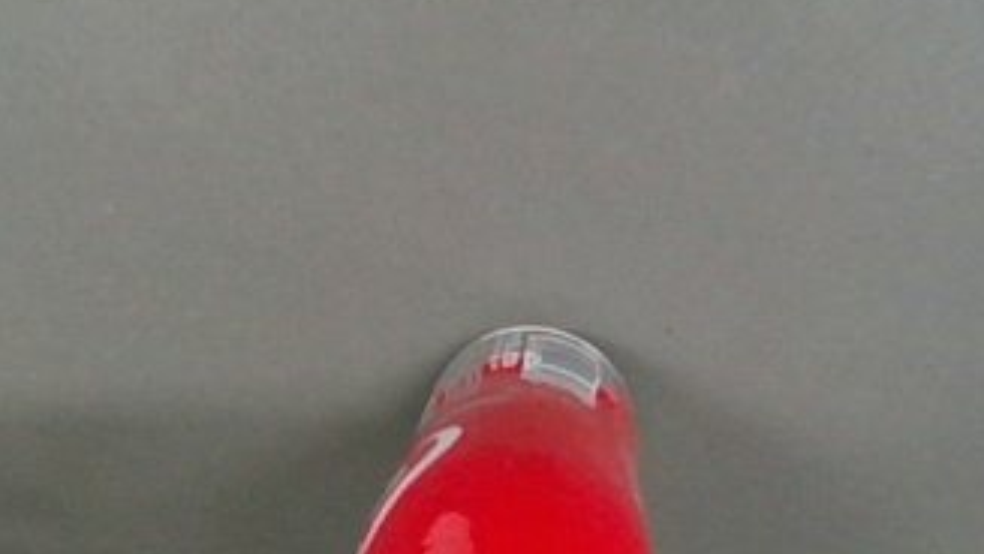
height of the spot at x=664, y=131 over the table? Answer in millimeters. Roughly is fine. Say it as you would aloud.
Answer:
Zero millimetres
